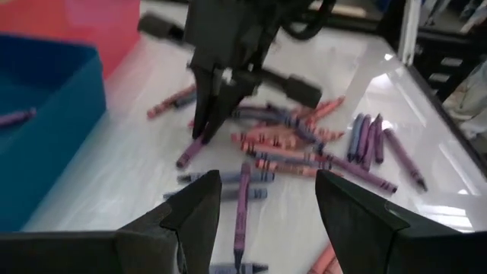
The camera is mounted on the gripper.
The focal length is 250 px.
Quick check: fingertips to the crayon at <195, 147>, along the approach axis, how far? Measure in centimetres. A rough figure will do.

16 cm

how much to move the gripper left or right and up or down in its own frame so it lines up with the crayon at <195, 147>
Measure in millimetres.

Left: 65 mm, then down: 45 mm

